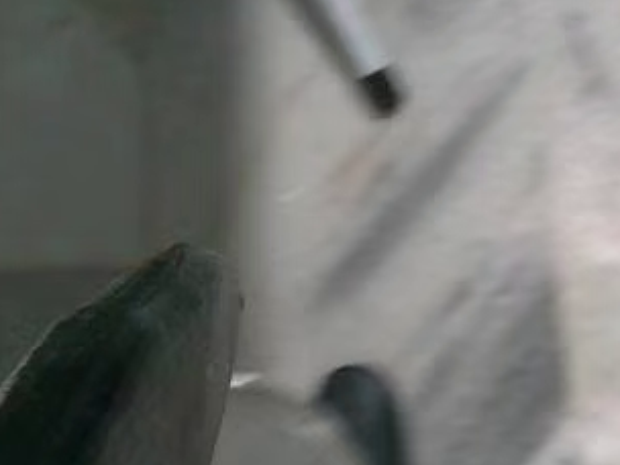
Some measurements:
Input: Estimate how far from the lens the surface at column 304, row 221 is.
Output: Roughly 66.3 cm.
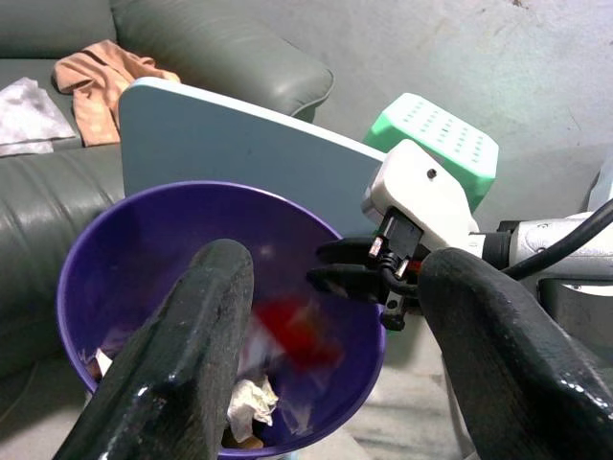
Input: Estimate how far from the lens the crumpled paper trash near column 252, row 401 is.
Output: Roughly 50.2 cm.
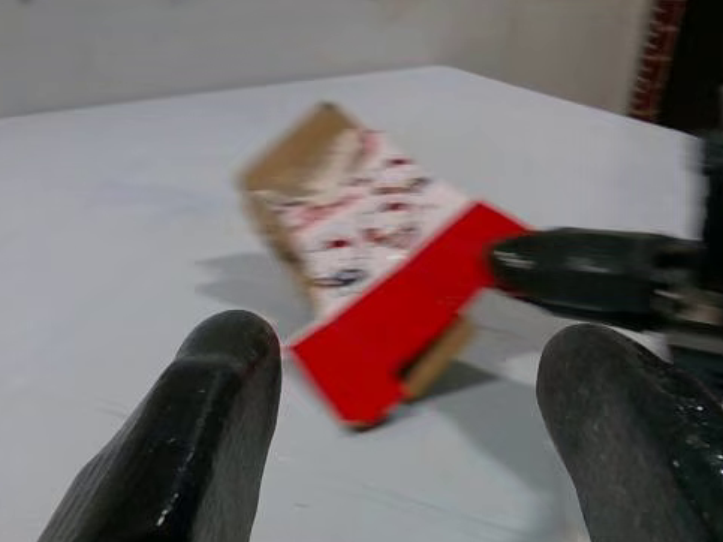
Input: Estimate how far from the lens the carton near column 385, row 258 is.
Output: Roughly 26.2 cm.
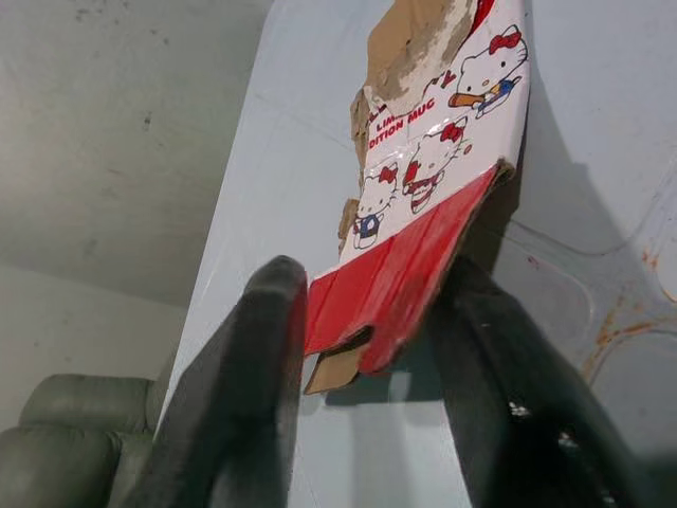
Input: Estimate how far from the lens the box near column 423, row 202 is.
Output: Roughly 14.2 cm.
